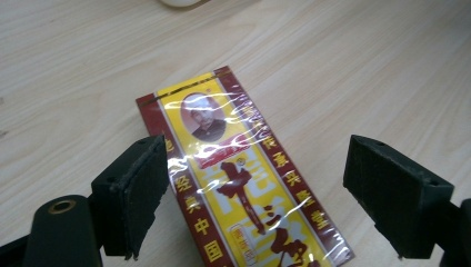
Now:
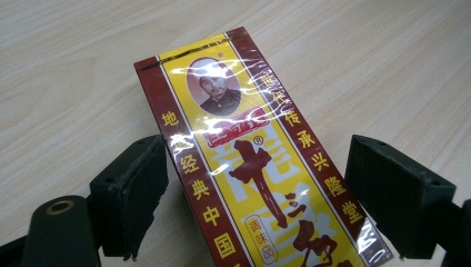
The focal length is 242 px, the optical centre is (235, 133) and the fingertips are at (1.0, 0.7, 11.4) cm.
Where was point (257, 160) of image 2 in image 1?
[240, 179]
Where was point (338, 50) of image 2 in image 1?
[311, 81]
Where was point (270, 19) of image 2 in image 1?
[252, 56]
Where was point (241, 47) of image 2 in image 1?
[226, 83]
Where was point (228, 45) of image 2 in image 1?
[215, 81]
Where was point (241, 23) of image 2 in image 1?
[227, 60]
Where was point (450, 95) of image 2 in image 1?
[407, 117]
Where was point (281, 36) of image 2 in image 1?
[262, 70]
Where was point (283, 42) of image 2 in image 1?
[264, 76]
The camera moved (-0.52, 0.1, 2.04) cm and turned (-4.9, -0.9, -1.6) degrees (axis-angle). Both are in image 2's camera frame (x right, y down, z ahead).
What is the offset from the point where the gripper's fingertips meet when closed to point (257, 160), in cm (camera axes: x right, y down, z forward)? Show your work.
In image 1: (240, 179)
Lens distortion: small
Without the rotation = (240, 179) rotated by (4.9, 0.9, 1.6) degrees = (243, 158)
Shift in x = 243 - 257 = -14 px
Pixels from centre = 243 - 235 = 8 px
Depth = (focal length * move right - pixels from centre * move ahead) / shift = (242 * (-0.52) - 8 * 2.04) / (-14) = (-125.84 - 16.32) / (-14) = -142.16 / (-14) = 10.2 cm
Right of the camera = (x - centre x) * depth / focal length = (257 - 235) * 10.2 / 242 = 0.9 cm
Down from the camera = (y - centre y) * depth / focal length = (160 - 133) * 10.2 / 242 = 1.1 cm
Offset = (right, down, depth) - fingertips = (0.9, 1.1, 10.2) - (1.0, 0.7, 11.4) = (-0.1, 0.4, -1.2) cm
Is that point where the fingertips would close? yes
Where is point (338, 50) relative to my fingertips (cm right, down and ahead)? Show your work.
In image 1: (311, 81)
Lens distortion: small
Without the rotation = (311, 81) rotated by (4.9, 0.9, 1.6) degrees = (319, 61)
Shift in x = 319 - 338 = -19 px
Pixels from centre = 319 - 235 = 84 px
Depth = (focal length * move right - pixels from centre * move ahead) / shift = (242 * (-0.52) - 84 * 2.04) / (-19) = (-125.84 - 171.36) / (-19) = -297.2 / (-19) = 15.6 cm
Right of the camera = (x - centre x) * depth / focal length = (338 - 235) * 15.6 / 242 = 6.6 cm
Down from the camera = (y - centre y) * depth / focal length = (50 - 133) * 15.6 / 242 = -5.4 cm
Offset = (right, down, depth) - fingertips = (6.6, -5.4, 15.6) - (1.0, 0.7, 11.4) = (5.6, -6.1, 4.2) cm
Is that point where the fingertips would close? no
